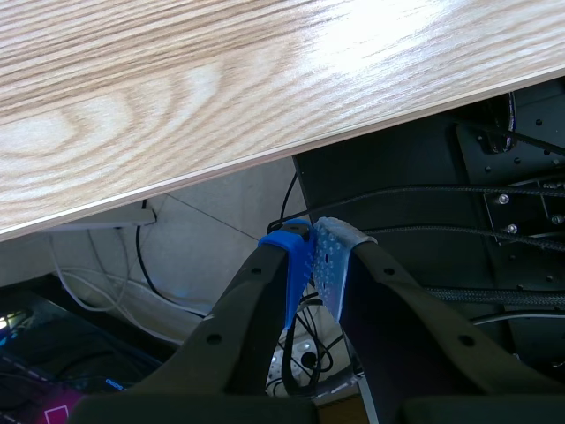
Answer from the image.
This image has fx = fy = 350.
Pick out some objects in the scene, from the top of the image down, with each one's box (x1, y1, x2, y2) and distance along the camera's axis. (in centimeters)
1. black cable: [470, 310, 565, 325]; 29.8 cm
2. black cable: [56, 350, 115, 380]; 78.4 cm

